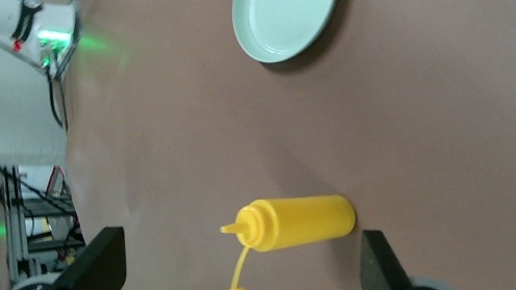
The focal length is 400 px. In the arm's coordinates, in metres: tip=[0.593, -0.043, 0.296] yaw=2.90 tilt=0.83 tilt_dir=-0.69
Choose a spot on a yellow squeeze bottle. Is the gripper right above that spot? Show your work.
Yellow squeeze bottle: pixel (268, 225)
Spot straight below the gripper: (481, 200)
Gap right in the image ~ -0.145 m
Gap up in the image ~ -0.018 m
Image right, in the arm's axes = (cos(yaw), sin(yaw)) = (cos(2.90), sin(2.90)) = (-0.971, 0.239)
Image up, in the arm's axes = (-sin(yaw), cos(yaw)) = (-0.239, -0.971)
Move = gap right * image right + gap up * image up = -0.145 * (-0.971, 0.239) + (-0.018) * (-0.239, -0.971) = (0.145, -0.017) m
Target = tip + move = (0.593, -0.043) + (0.145, -0.017) = (0.738, -0.060) m
Distance to move = sqrt(0.145**2 + (-0.017)**2) = 0.146 m
Lined up (within 0.02 m)? 0.146 >= 0.02, so no
